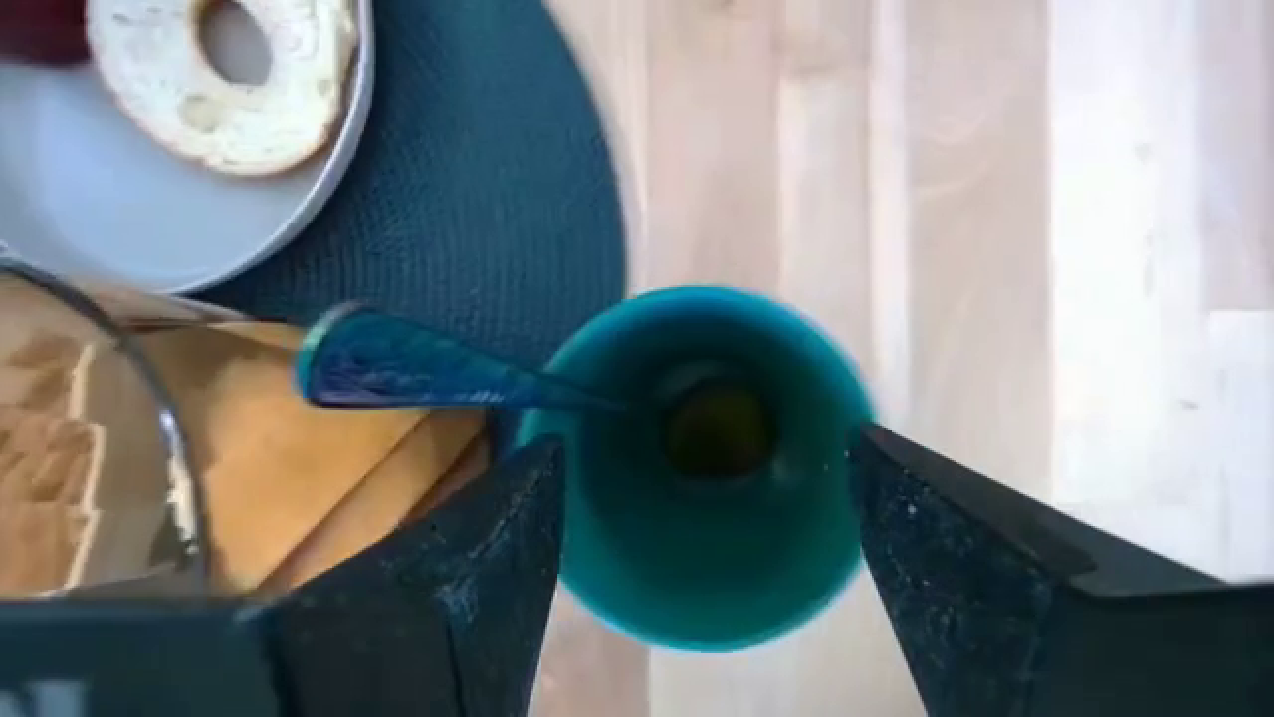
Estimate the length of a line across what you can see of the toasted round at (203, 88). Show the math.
Actual span ≈ 9.1 cm
Endpoints: (108, 88), (341, 88)
Apparent span = 341 - 108 = 233 px
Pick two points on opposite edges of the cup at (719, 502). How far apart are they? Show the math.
Actual span ≈ 7.7 cm
Endpoints: (652, 294), (764, 641)
Apparent span = √((764 - 652)² + (641 - 294)²) = 365 px
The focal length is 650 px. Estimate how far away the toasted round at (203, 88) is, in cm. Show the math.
Depth = focal length · actual span / apparent span = 650 · 9.1 / 233 = 25.4 cm
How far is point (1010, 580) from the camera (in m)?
0.065
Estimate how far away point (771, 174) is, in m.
0.239
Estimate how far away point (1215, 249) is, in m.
0.219
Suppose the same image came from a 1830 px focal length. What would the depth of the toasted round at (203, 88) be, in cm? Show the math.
Depth = focal length · actual span / apparent span = 1830 · 9.1 / 233 = 71.5 cm
